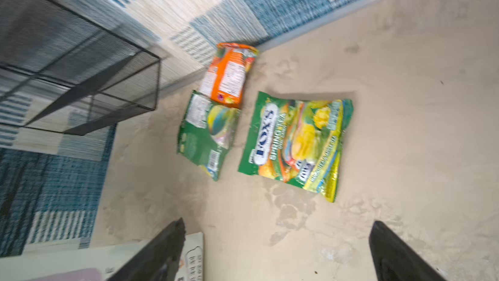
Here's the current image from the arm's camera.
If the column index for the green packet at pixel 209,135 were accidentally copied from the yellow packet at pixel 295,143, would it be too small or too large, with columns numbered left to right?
too large
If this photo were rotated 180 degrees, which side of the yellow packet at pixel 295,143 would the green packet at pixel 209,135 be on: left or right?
right
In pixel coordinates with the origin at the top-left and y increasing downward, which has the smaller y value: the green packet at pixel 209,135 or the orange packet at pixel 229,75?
the orange packet
